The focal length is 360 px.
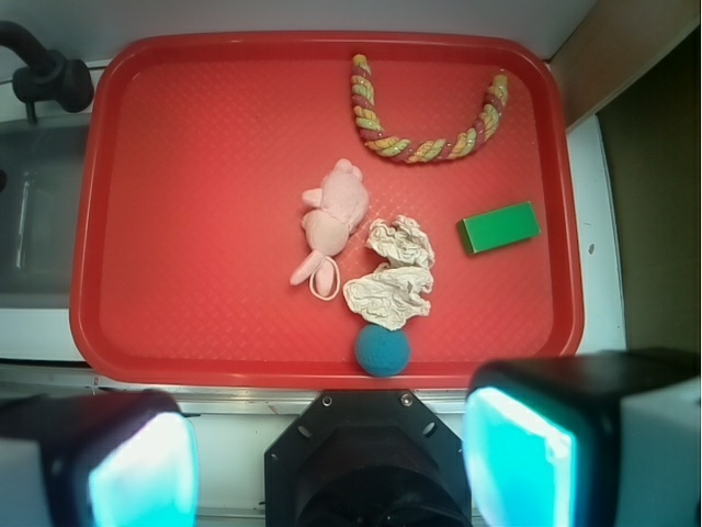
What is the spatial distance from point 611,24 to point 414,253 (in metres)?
0.250

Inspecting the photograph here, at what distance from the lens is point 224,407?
11.64 inches

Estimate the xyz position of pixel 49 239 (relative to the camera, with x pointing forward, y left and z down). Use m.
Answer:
(0.311, 0.256, -0.026)

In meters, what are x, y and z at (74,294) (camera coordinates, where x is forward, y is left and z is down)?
(0.289, 0.216, 0.022)

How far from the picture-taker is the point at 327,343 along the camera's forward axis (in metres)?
0.299

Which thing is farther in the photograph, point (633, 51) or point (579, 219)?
point (579, 219)

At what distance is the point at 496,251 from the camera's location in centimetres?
31.6

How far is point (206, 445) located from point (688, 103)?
1.534 feet

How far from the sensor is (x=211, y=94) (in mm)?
327

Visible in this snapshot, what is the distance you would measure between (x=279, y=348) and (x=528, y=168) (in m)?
0.278

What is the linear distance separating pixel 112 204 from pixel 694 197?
0.474m

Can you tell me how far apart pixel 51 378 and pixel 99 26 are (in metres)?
0.319

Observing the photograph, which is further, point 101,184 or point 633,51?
point 101,184

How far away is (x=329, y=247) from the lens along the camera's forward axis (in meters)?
0.289

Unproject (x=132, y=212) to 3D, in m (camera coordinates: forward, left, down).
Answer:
(0.312, 0.177, -0.050)

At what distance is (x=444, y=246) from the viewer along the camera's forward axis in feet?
1.033

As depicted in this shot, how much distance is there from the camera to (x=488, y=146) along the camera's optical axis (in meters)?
0.330

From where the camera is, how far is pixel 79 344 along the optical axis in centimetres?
28.4

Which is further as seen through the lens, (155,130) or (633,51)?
(155,130)

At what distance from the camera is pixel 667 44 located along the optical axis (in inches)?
8.27

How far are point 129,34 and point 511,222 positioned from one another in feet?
1.268
